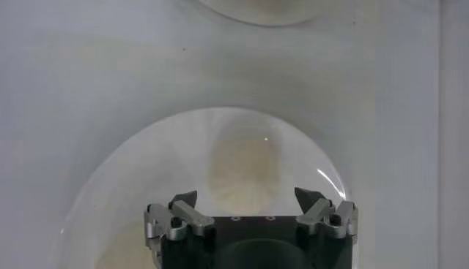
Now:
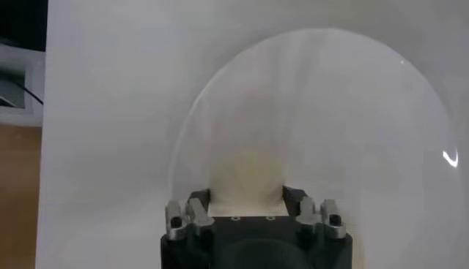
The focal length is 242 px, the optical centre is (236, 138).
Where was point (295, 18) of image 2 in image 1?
[201, 92]
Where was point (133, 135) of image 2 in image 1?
[26, 211]
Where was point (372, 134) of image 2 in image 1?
[276, 200]
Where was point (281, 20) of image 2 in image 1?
[187, 93]
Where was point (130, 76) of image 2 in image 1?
[26, 151]
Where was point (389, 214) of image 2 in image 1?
out of view
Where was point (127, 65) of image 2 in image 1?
[23, 140]
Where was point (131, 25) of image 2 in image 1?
[30, 101]
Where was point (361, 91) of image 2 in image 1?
[264, 162]
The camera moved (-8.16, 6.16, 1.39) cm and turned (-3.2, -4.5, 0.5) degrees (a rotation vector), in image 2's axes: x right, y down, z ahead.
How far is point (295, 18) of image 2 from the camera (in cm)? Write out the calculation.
Same point in image 1: (201, 92)
Lens distortion: small
Corrected for the turn = (201, 92) rotated by (3.2, 4.5, -0.5) degrees = (219, 78)
Shift in x = 219 - 295 = -76 px
Pixels from centre = 219 - 236 = -17 px
Depth = (focal length * move right - pixels from centre * move ahead) / shift = (242 * (-8.16) - (-17) * 1.39) / (-76) = (-1974.72 - (-23.63)) / (-76) = -1951.09 / (-76) = 25.7 cm
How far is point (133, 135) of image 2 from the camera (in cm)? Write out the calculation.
Same point in image 1: (26, 211)
Lens distortion: small
Corrected for the turn = (26, 211) rotated by (3.2, 4.5, -0.5) degrees = (60, 194)
Shift in x = 60 - 133 = -73 px
Pixels from centre = 60 - 236 = -176 px
Depth = (focal length * move right - pixels from centre * move ahead) / shift = (242 * (-8.16) - (-176) * 1.39) / (-73) = (-1974.72 - (-244.64)) / (-73) = -1730.08 / (-73) = 23.7 cm
